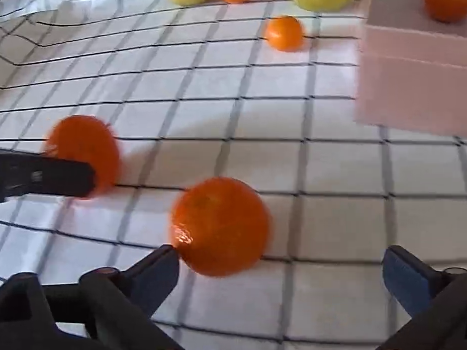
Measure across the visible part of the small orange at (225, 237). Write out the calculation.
Real span: about 4.0 cm
Edge pixels: (194, 186), (245, 269)
Span in pixels = sqrt((245 - 194)^2 + (269 - 186)^2) = 97 px
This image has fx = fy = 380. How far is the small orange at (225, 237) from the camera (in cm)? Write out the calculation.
Depth = focal length * real span / span in pixels = 380 * 4.0 / 97 = 15.7 cm
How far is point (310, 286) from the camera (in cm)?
16.2
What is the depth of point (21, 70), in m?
0.341
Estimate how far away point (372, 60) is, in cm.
18.7
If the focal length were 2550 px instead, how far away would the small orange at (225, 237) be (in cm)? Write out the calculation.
Depth = focal length * real span / span in pixels = 2550 * 4.0 / 97 = 105.2 cm
